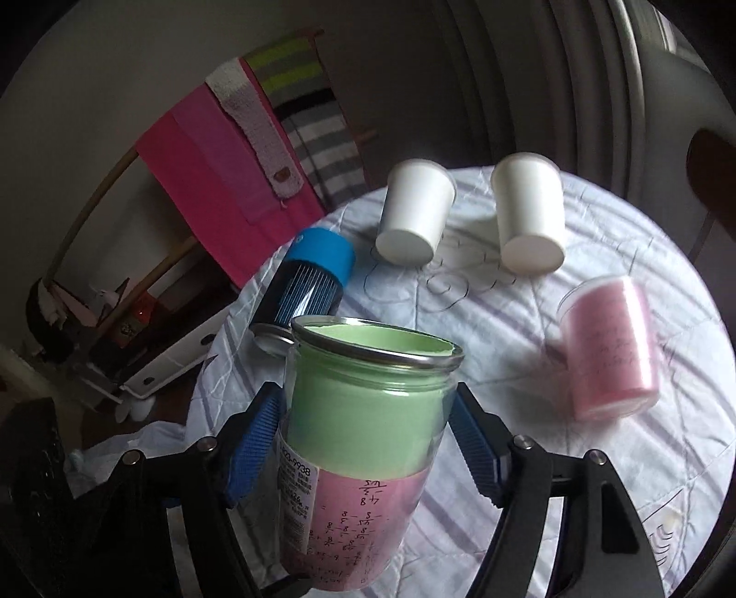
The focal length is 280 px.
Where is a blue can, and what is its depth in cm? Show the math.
Location: (313, 275)
Edge pixels: (273, 354), (337, 233)
Size in the image = sqrt((337 - 273)^2 + (354 - 233)^2) = 137 px
Real size: about 11.7 cm
Distance = focal length * real size / size in the image = 280 * 11.7 / 137 = 23.9 cm
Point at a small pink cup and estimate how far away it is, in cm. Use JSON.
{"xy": [604, 316], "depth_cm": 10.6}
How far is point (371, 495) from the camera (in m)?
0.079
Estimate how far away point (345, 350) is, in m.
0.077
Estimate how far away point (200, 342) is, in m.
1.218
